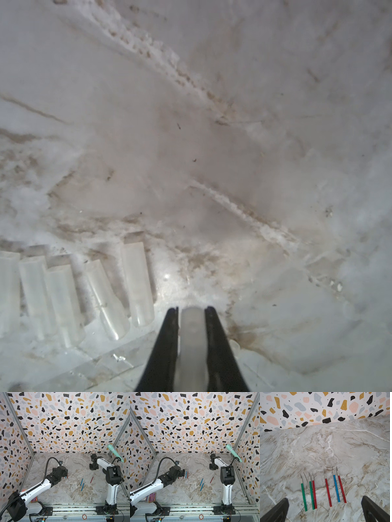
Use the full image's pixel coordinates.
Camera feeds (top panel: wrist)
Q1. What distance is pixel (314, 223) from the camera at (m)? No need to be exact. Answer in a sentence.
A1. Relative to the camera, pixel (314, 223) sits at a depth of 0.12 meters.

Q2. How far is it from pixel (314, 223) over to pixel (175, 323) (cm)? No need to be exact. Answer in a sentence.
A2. The distance separating pixel (314, 223) and pixel (175, 323) is roughly 9 centimeters.

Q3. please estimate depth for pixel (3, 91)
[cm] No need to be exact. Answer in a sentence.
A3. The distance between the lens and pixel (3, 91) is 9 centimeters.

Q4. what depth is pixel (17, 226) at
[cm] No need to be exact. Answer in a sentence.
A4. In camera coordinates, pixel (17, 226) has a depth of 11 centimeters.

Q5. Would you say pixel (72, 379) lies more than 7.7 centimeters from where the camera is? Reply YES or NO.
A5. YES

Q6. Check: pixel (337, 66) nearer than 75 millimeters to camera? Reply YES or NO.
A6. NO

